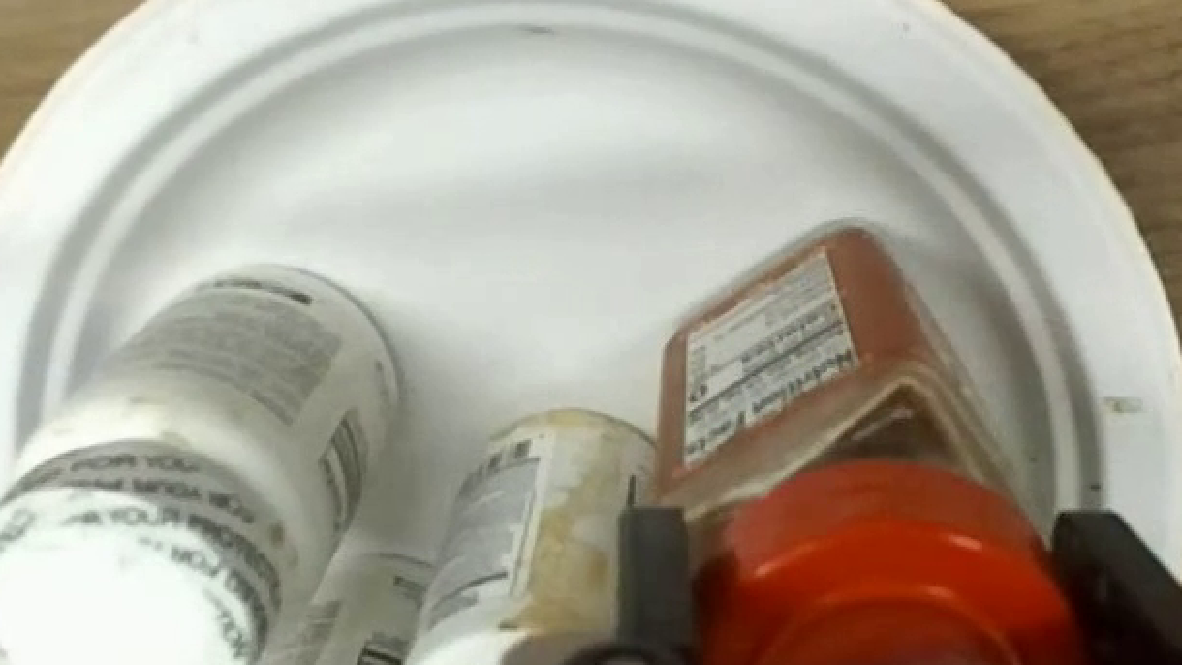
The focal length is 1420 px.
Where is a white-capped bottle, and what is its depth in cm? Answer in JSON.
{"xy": [150, 547], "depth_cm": 18.0}
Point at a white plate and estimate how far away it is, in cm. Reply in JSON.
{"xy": [502, 97], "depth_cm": 23.3}
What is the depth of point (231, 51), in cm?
21.8
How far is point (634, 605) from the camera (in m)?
0.139
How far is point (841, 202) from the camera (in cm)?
23.6
